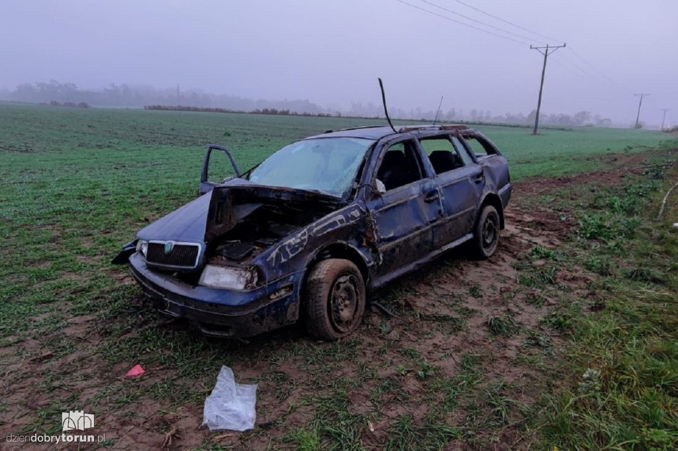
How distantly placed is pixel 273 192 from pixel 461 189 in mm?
2366

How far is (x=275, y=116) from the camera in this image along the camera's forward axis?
231 ft

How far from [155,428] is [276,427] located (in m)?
0.71

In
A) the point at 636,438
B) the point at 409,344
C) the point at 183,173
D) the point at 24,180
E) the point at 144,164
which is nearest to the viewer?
the point at 636,438

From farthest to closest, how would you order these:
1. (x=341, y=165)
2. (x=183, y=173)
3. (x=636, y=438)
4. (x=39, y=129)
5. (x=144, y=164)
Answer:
(x=39, y=129), (x=144, y=164), (x=183, y=173), (x=341, y=165), (x=636, y=438)

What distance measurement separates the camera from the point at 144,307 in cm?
411

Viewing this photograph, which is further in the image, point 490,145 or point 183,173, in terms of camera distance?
point 183,173

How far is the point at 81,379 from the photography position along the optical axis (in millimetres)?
3029

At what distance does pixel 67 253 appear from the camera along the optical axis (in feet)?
18.0

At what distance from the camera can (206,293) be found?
10.3 ft

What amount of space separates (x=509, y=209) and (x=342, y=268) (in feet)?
20.4

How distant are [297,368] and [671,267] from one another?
171 inches

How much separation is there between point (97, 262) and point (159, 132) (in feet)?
97.4

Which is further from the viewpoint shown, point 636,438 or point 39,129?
point 39,129

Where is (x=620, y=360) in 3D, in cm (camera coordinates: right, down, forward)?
(197, 94, 306)

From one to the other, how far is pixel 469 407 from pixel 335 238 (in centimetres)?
156

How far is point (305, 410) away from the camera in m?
2.76

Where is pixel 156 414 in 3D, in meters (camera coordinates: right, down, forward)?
(-1.13, 1.17, 2.71)

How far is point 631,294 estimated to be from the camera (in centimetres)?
428

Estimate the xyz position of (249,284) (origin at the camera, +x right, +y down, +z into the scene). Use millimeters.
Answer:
(-625, 411, 3070)

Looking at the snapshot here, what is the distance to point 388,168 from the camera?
15.3 feet

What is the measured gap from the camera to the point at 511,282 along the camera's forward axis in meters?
4.91

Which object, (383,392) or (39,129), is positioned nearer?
(383,392)
